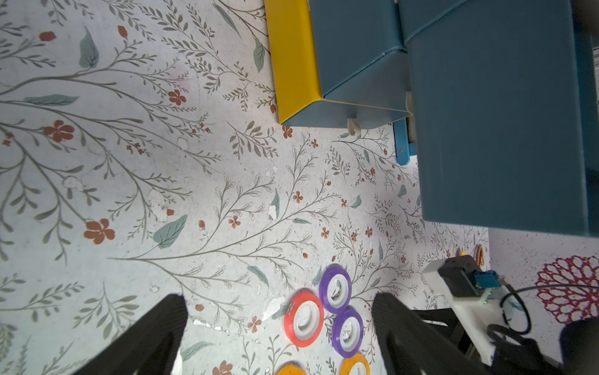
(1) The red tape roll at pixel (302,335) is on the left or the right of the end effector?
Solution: Confirmed: right.
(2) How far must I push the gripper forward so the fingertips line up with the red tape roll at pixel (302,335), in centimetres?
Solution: 8.4 cm ahead.
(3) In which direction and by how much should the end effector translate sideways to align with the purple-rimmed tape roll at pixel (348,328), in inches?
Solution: Approximately 3.4 in right.
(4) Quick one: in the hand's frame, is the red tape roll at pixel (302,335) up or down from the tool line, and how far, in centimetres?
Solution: The gripper should go 17.0 cm down.
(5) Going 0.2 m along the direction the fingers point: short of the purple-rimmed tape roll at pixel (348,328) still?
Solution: No
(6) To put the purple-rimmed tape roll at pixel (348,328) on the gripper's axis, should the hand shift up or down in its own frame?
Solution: Move down.
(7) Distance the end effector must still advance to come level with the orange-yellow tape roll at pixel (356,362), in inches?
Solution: Something like 3.6 in.
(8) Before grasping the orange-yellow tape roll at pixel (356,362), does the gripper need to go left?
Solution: No
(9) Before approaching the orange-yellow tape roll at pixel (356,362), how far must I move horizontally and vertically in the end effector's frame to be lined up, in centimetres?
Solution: Shift 10.0 cm right and 24.6 cm down.
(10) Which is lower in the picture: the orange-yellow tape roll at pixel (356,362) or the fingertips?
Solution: The orange-yellow tape roll at pixel (356,362) is lower in the picture.
